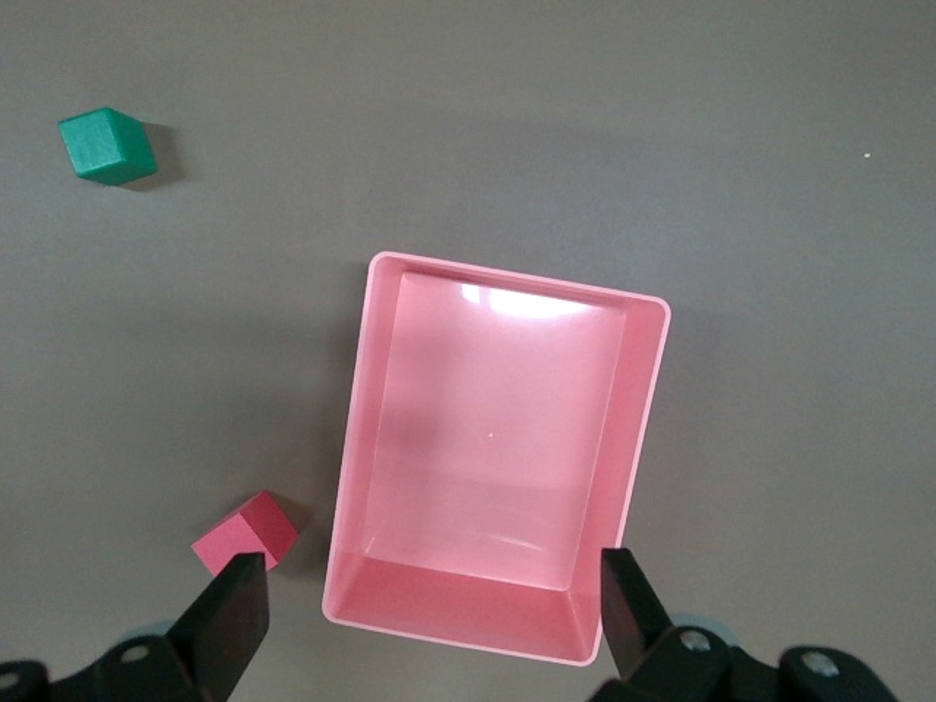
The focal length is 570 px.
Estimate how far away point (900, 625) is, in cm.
56.8
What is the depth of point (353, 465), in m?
0.490
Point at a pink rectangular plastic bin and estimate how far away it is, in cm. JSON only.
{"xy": [502, 394], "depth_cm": 55.1}
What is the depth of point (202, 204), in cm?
54.0
